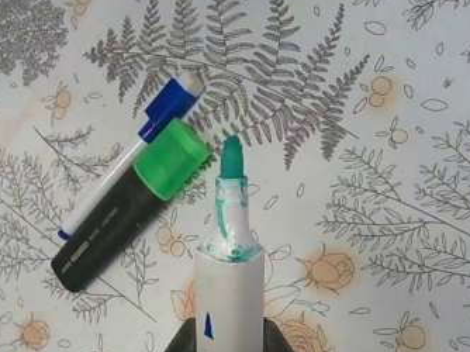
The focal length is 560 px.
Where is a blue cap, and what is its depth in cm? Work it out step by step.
Pixel: (183, 92)
Opposite edges: (139, 135), (198, 76)
Apparent size = √((198 − 139)² + (135 − 76)²) = 83 px
Real size ≈ 4.2 cm
Distance from the camera = focal length × real size ÷ apparent size = 560 × 4.2 ÷ 83 = 28.3 cm
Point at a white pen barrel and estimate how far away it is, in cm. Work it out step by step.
Pixel: (94, 192)
Opposite edges: (62, 230), (140, 138)
Apparent size = √((140 − 62)² + (230 − 138)²) = 121 px
Real size ≈ 6.5 cm
Distance from the camera = focal length × real size ÷ apparent size = 560 × 6.5 ÷ 121 = 30.1 cm
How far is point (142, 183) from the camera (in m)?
0.27
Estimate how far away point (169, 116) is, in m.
0.27
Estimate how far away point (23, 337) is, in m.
0.31
